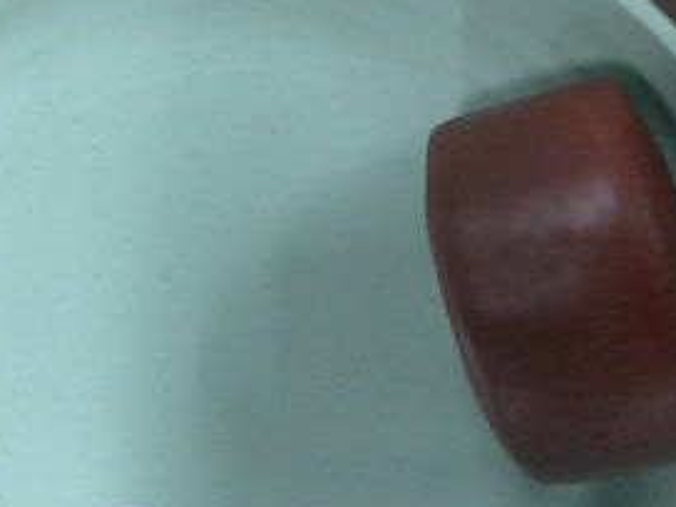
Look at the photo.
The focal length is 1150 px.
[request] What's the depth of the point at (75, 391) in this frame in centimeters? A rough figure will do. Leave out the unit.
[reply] 21
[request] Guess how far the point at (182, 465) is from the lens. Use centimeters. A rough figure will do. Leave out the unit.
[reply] 22
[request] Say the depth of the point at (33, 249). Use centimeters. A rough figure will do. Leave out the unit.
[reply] 21
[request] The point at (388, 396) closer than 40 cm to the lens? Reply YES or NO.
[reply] YES
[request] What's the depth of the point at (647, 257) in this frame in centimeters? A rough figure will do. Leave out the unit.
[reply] 16
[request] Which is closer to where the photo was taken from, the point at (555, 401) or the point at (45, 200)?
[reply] point at (555, 401)
